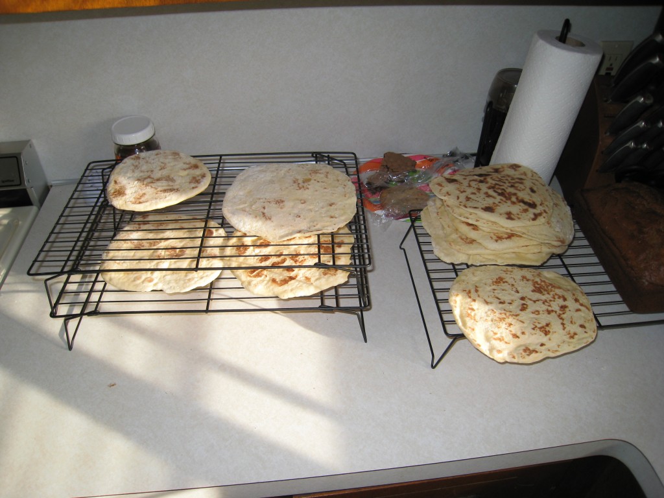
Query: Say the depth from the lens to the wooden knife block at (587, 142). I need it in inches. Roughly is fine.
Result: 34 inches
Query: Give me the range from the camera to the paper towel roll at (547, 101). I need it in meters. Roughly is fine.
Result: 0.81 meters
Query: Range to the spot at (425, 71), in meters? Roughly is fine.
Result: 0.94 meters
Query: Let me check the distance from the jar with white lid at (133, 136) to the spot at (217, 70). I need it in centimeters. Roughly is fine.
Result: 17 centimeters
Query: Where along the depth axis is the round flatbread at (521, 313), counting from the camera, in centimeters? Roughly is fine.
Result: 73 centimeters
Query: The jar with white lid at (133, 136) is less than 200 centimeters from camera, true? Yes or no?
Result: yes
